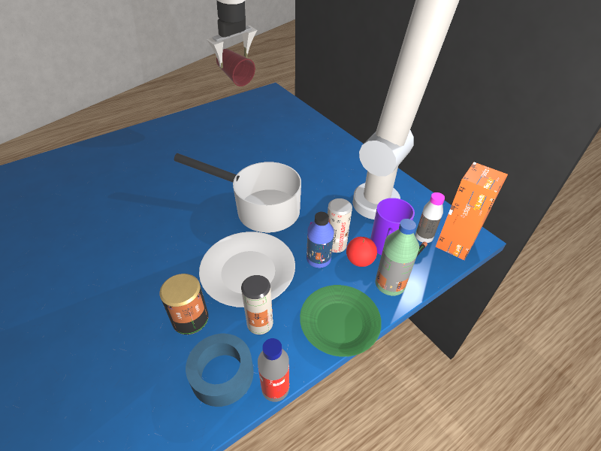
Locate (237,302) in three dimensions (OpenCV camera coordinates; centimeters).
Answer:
(-13.1, 16.1, 81.4)

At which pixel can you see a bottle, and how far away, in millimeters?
(397, 259), 768 millimeters

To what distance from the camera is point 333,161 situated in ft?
3.921

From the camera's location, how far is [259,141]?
1.265 metres

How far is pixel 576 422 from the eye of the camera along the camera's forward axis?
1.374 meters

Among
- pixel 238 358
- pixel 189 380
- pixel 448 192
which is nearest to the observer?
pixel 189 380

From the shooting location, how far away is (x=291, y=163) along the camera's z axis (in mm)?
1185

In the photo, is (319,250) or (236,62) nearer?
(319,250)

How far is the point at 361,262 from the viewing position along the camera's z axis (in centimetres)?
87.2

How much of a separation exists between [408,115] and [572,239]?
1.679 m

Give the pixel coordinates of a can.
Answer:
(339, 222)

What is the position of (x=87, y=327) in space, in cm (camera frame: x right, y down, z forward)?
(-43.2, 20.6, 78.9)

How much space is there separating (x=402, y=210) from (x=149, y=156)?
778mm

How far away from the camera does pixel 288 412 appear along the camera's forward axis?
1.385 metres

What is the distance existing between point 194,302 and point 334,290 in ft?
0.971

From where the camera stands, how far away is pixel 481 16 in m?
0.890

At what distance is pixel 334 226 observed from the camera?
2.858 feet

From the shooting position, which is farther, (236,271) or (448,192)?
(448,192)

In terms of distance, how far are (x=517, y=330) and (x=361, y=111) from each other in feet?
3.657
